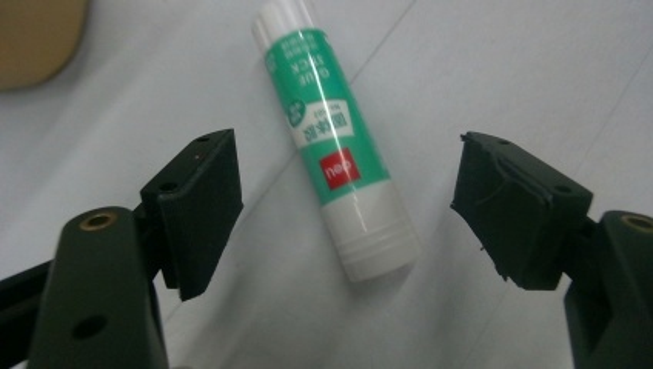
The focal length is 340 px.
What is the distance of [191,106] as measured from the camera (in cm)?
13.0

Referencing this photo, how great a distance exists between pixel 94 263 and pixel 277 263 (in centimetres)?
6.6

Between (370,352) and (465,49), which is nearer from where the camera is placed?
(370,352)

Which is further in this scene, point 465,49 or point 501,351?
point 465,49

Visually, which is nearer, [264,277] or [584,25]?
[264,277]

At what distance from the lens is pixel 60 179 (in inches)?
4.88

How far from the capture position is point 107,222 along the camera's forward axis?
0.073m

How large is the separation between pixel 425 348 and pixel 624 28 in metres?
0.156

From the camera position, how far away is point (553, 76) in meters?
0.136

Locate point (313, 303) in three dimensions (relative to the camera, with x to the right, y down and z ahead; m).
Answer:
(-0.005, 0.042, 0.118)

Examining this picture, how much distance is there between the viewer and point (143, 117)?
0.129 meters

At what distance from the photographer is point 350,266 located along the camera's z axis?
0.107 meters

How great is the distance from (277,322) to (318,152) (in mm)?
61

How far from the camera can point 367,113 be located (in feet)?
0.428

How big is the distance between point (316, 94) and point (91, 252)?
74mm

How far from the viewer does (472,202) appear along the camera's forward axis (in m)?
0.101

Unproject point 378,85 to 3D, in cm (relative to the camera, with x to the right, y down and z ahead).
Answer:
(2.0, -4.0, 13.3)

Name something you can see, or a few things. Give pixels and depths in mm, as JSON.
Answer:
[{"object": "green-and-white glue stick", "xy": [334, 139], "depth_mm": 104}, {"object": "white counter", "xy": [501, 69], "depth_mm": 136}]
